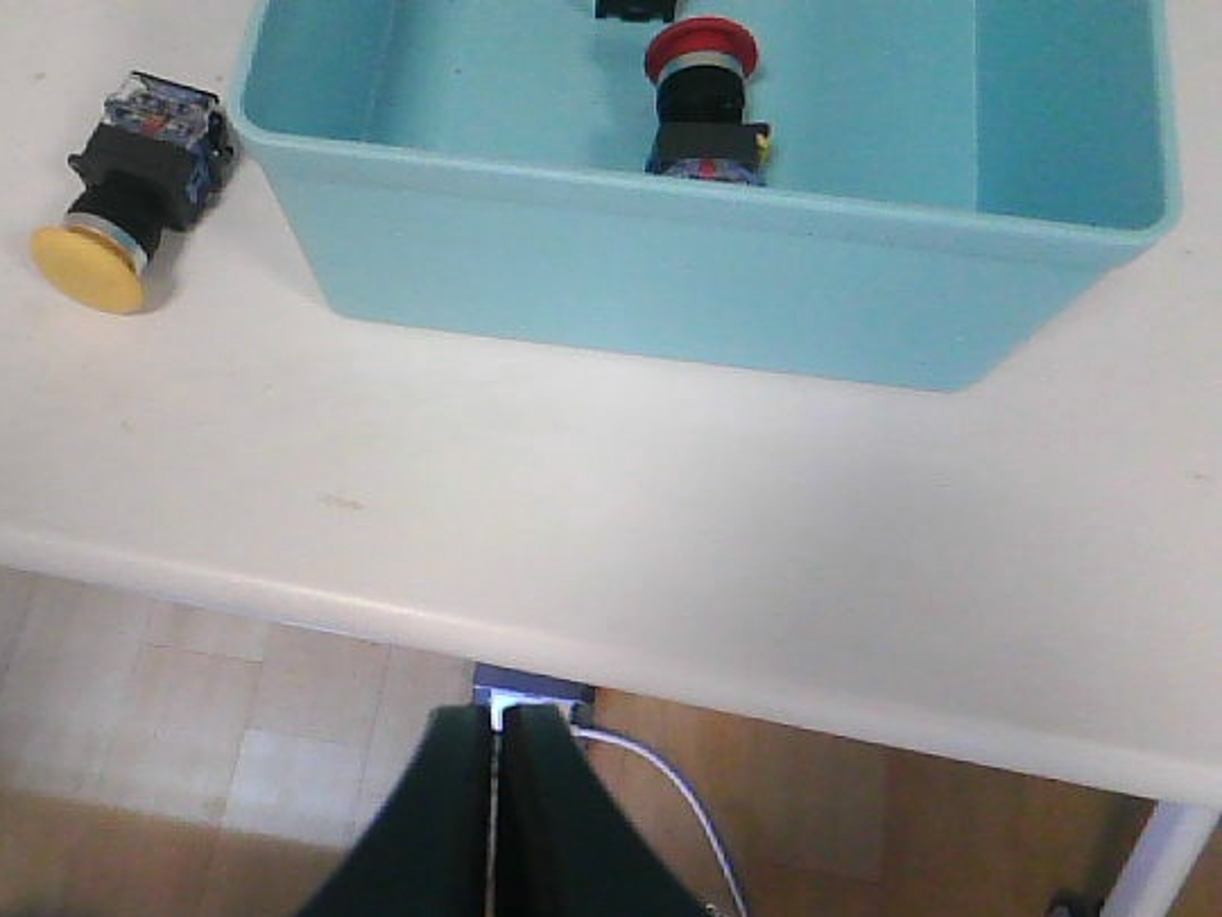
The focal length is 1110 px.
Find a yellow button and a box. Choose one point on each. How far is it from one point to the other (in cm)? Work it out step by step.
Yellow button: at (82, 261), depth ≈ 35.9 cm
Box: at (974, 159), depth ≈ 39.3 cm
Gap across the image ≈ 30.3 cm
Depth gap = 39.3 - 35.9 = 3.4 cm
Distance = √(gap across the image² + depth gap²) = √(30.3² + 3.4²) = 30.5 cm
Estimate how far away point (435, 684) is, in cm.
108.0
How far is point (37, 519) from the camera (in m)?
0.356
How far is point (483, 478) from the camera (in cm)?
36.2
